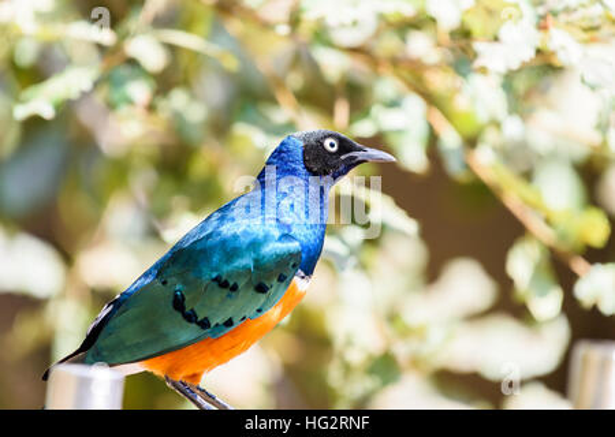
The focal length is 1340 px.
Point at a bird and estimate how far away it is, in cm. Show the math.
Location: (227, 272)
Edges: (44, 378), (358, 144)
Apparent span = √((358 − 44)² + (378 − 144)²) = 392 px
Physical span ≈ 17.0 cm
Distance from the camera = focal length × physical span / apparent span = 1340 × 17.0 / 392 = 58.1 cm
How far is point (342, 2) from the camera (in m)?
0.680
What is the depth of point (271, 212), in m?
0.592
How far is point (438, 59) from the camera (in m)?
0.762
